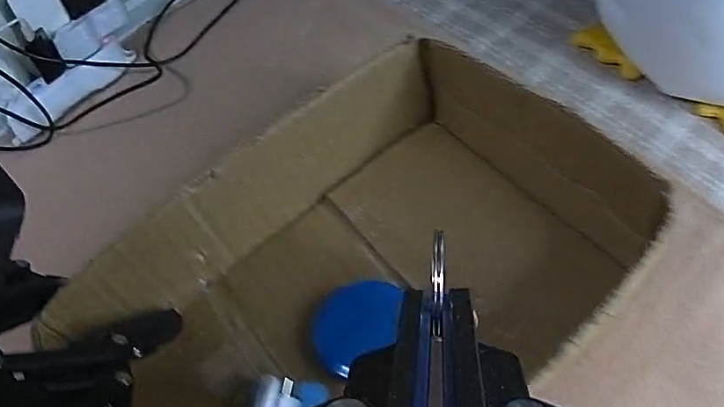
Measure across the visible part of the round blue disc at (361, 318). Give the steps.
True span ≈ 5.0 cm
Edges: (315, 352), (401, 289)
Span in pixels = sqrt((401 - 315)^2 + (352 - 289)^2) = 107 px
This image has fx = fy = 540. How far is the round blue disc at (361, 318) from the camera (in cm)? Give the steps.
Depth = focal length * true span / span in pixels = 540 * 5.0 / 107 = 25.2 cm
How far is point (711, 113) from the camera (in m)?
0.306
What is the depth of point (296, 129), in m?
0.267
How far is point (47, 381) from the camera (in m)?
0.162
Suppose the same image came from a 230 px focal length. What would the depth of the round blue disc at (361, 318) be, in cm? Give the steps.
Depth = focal length * true span / span in pixels = 230 * 5.0 / 107 = 10.7 cm
